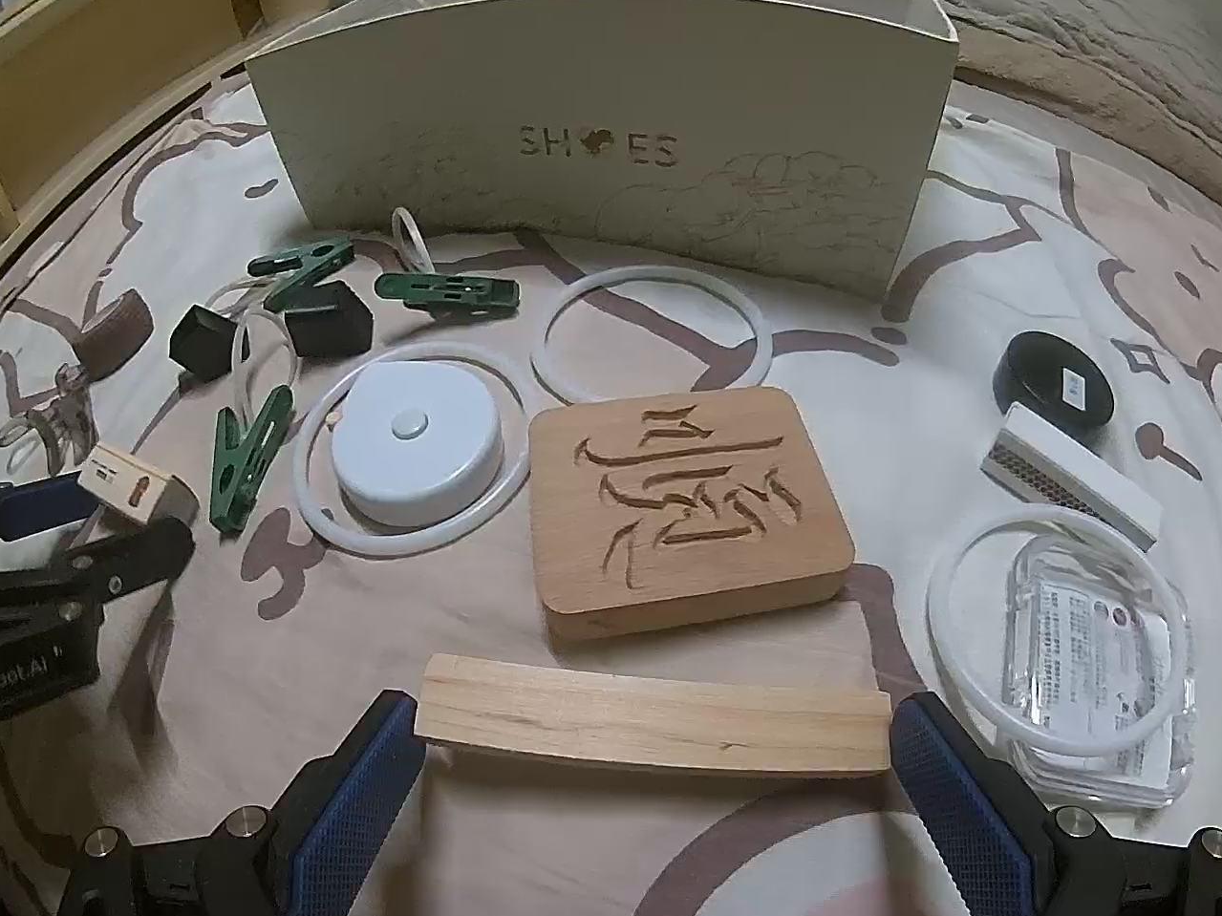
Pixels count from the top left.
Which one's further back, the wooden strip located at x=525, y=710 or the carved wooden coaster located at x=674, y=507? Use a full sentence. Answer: Between the carved wooden coaster located at x=674, y=507 and the wooden strip located at x=525, y=710, the one that lies farther from the camera is the carved wooden coaster.
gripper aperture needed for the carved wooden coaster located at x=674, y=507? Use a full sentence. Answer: The width across the carved wooden coaster located at x=674, y=507 works out to 73 millimetres.
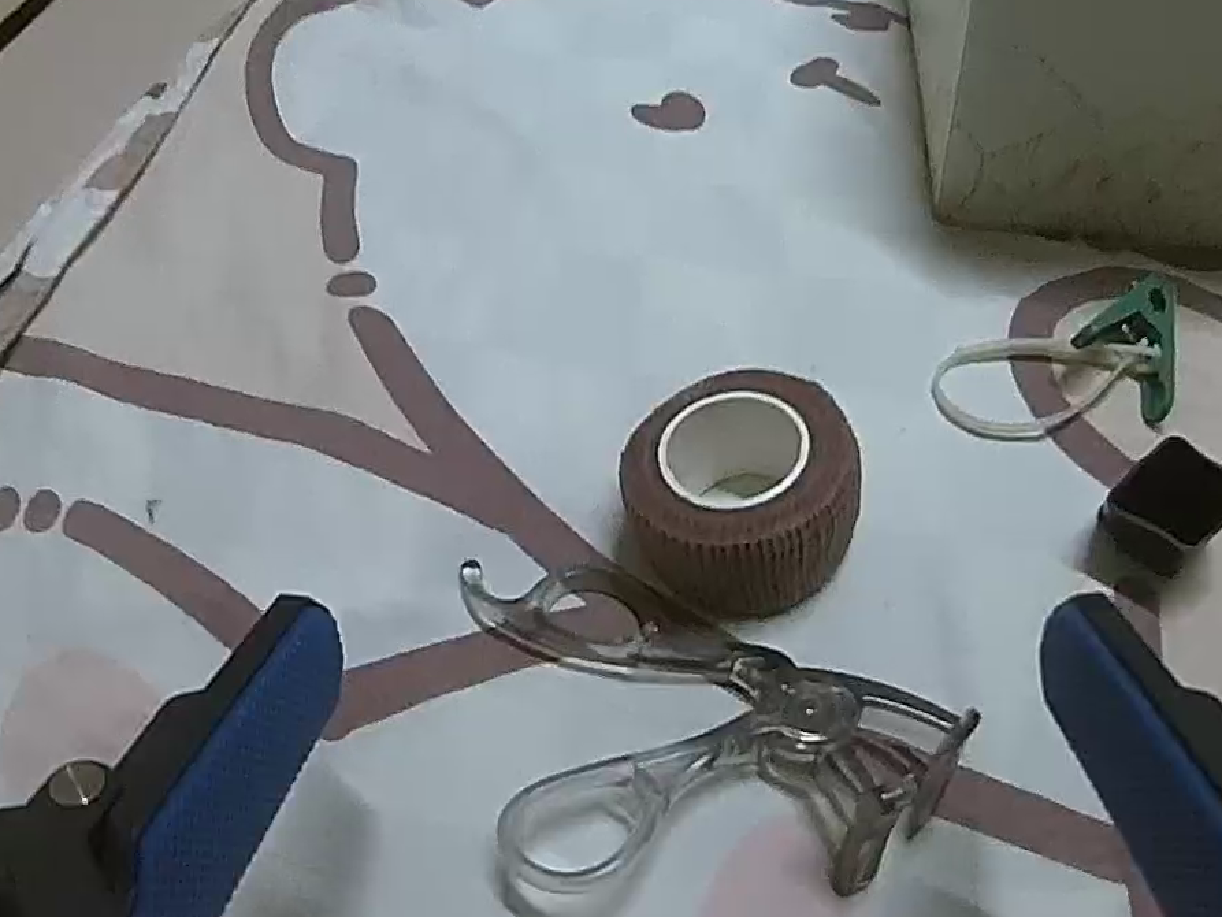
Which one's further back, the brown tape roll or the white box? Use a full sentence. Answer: Between the white box and the brown tape roll, the one that lies farther from the camera is the white box.
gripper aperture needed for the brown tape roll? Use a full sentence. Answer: The width across the brown tape roll works out to 45 millimetres.
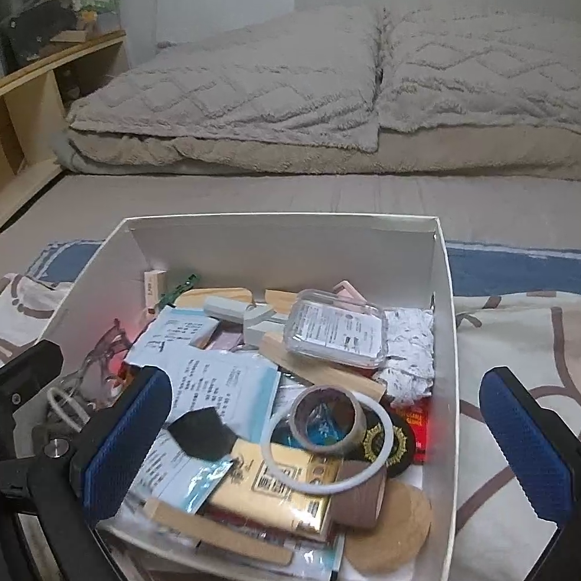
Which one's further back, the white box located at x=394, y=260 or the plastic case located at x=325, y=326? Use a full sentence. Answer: Between the plastic case located at x=325, y=326 and the white box located at x=394, y=260, the one that lies farther from the camera is the white box.
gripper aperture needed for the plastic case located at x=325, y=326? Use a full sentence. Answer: The width across the plastic case located at x=325, y=326 works out to 72 millimetres.
